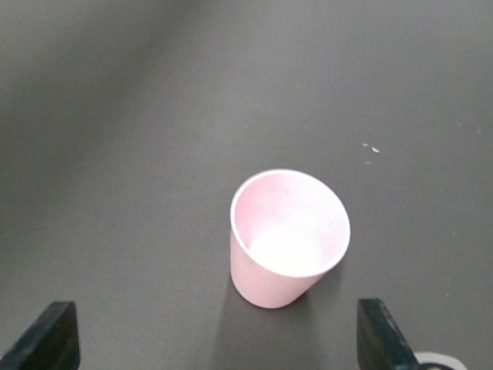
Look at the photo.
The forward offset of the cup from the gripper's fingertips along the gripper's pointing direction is 19.7 cm.
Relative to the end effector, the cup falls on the right.
